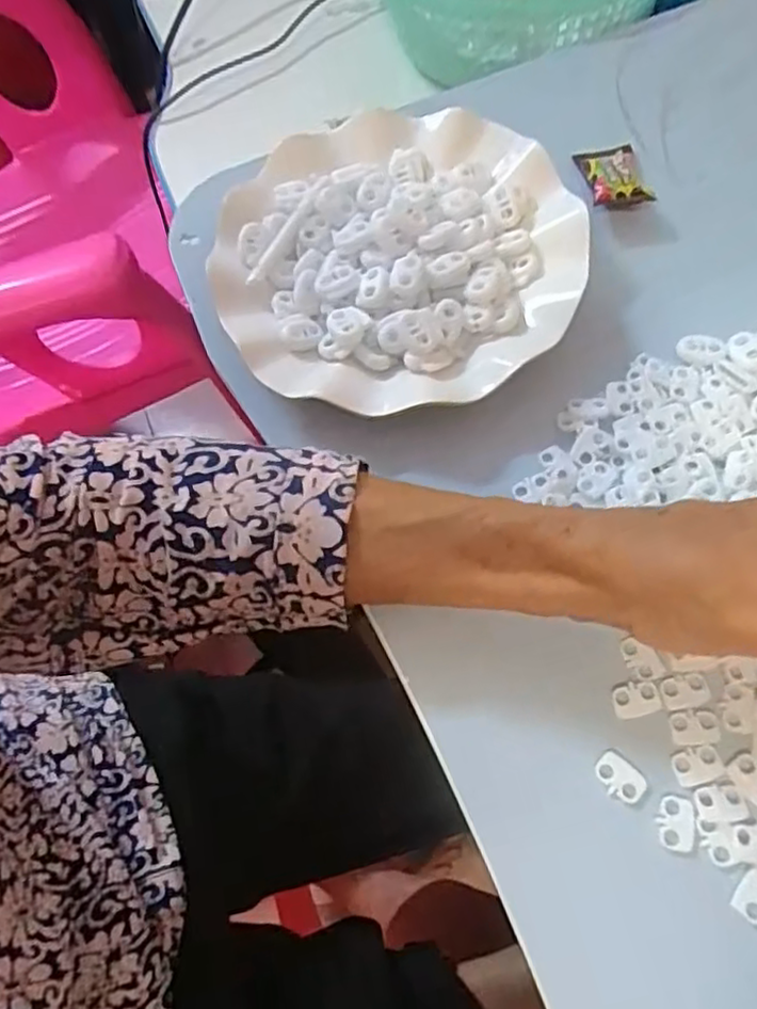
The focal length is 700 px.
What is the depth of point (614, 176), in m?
0.368
